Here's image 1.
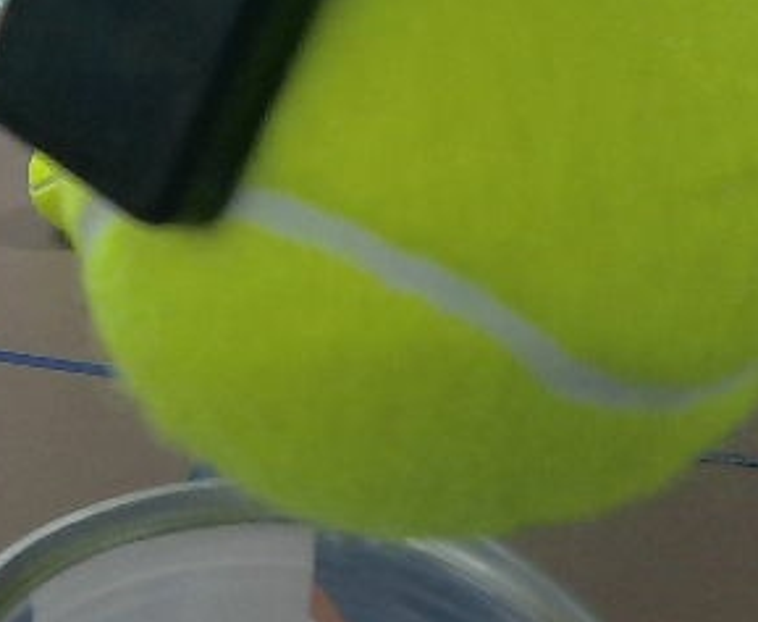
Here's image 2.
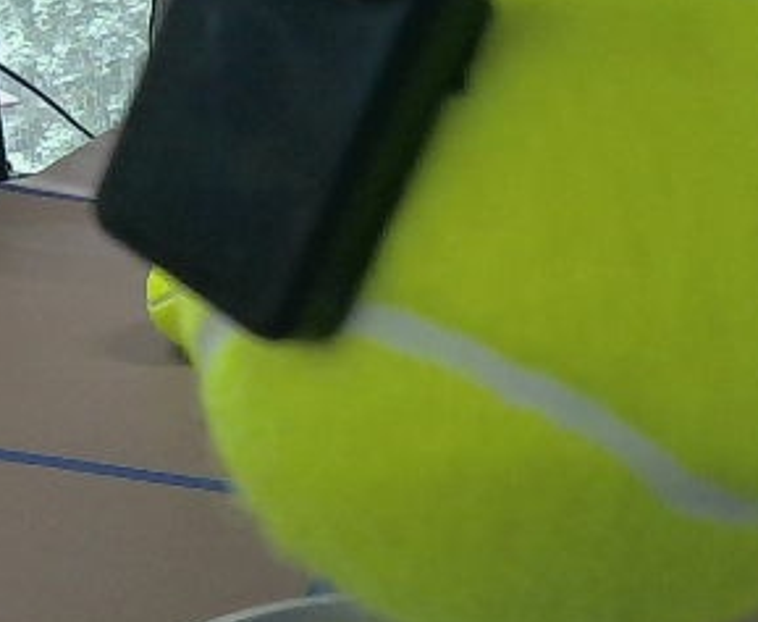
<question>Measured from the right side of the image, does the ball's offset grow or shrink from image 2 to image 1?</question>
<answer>grow</answer>
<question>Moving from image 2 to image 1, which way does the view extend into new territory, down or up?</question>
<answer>down</answer>
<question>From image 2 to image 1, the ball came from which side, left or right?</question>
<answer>right</answer>
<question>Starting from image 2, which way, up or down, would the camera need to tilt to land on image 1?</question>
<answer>down</answer>
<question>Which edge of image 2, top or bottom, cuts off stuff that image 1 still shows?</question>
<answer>bottom</answer>
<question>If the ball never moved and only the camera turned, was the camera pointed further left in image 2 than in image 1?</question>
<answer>yes</answer>
